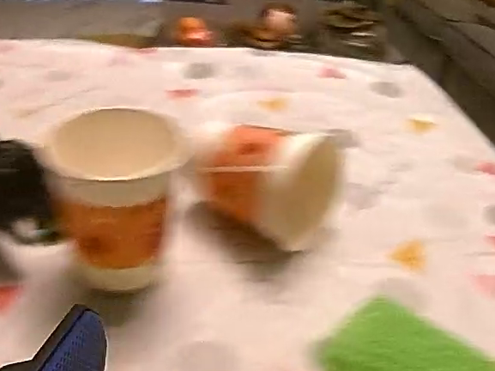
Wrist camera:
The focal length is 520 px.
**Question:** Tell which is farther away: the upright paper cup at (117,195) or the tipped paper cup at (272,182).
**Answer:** Looking at the upright paper cup at (117,195) and the tipped paper cup at (272,182), the one further back is the tipped paper cup.

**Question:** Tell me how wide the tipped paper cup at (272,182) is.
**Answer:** The tipped paper cup at (272,182) has a width of 86 millimeters.

